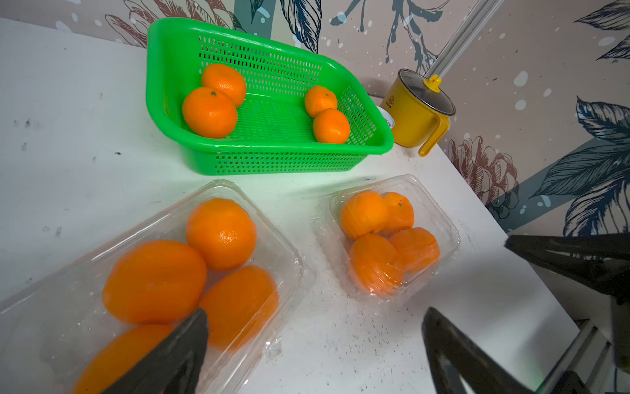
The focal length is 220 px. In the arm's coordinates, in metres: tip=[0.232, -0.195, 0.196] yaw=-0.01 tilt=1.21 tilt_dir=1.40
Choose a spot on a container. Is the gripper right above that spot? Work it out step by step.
Container: at (57, 326)
Spot straight below the gripper: (241, 362)
Error right in the image ≈ -0.159 m
Error up in the image ≈ 0.018 m
Image right, in the arm's axes = (cos(yaw), sin(yaw)) = (cos(-0.01), sin(-0.01)) = (1.000, -0.010)
Image up, in the arm's axes = (-sin(yaw), cos(yaw)) = (0.010, 1.000)
Move = error right × image right + error up × image up = -0.159 × (1.000, -0.010) + 0.018 × (0.010, 1.000) = (-0.159, 0.020) m
New position = tip + move = (0.232, -0.195) + (-0.159, 0.020) = (0.073, -0.175) m
Distance to move = √((-0.159)² + 0.020²) = 0.160 m
Lined up (within 0.02 m)? 0.160 ≥ 0.02, so no
